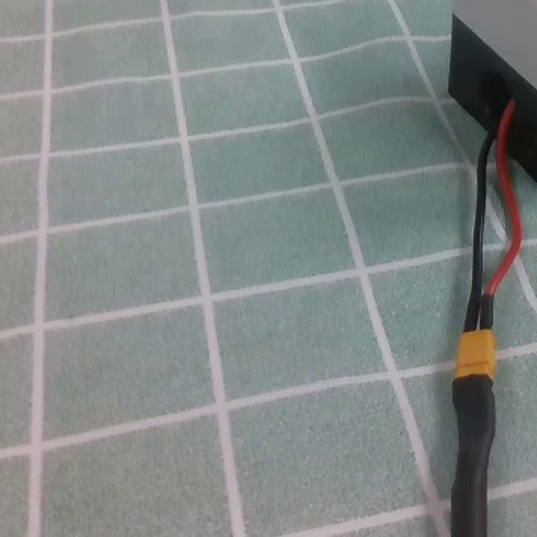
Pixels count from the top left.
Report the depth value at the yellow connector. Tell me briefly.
Roughly 25.3 cm from the viewpoint.
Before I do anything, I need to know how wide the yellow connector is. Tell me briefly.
Around 1.0 cm across.
